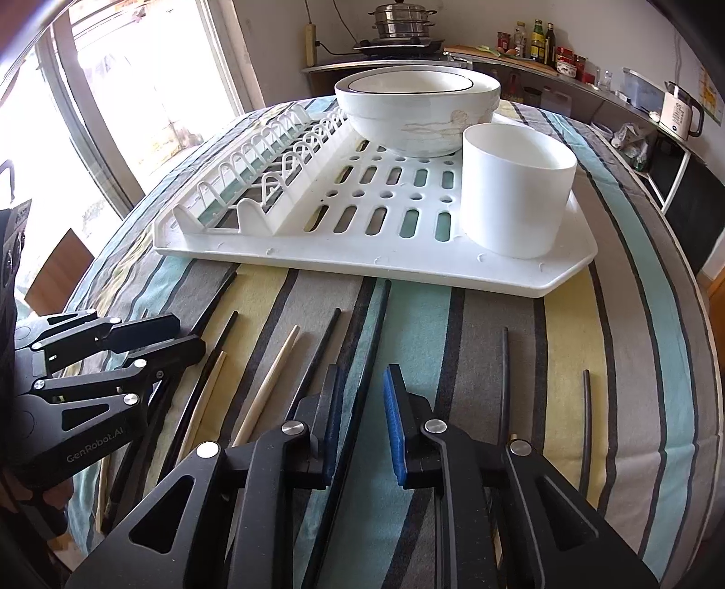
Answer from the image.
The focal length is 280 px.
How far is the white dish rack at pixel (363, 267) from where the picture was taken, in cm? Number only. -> 15.3
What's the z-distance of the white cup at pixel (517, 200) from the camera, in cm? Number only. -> 11.5
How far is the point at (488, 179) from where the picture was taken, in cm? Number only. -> 11.8
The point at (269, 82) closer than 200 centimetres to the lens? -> Yes.
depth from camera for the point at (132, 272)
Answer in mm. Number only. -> 219
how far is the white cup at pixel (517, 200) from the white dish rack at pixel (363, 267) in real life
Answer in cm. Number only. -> 9.0
